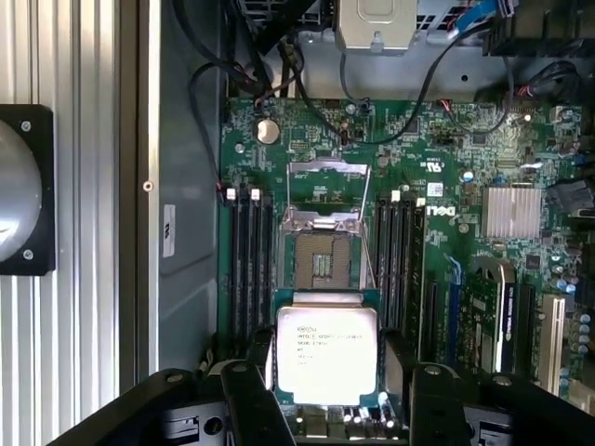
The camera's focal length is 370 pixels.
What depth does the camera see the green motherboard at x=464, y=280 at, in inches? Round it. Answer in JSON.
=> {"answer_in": 12}
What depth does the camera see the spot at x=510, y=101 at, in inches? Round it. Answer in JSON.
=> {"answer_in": 11}
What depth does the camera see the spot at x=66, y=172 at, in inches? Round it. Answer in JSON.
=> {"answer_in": 14}
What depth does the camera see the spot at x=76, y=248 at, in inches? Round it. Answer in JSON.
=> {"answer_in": 14}
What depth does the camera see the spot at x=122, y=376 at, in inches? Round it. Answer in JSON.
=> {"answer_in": 7}
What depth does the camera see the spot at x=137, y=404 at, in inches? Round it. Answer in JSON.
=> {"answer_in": 3}
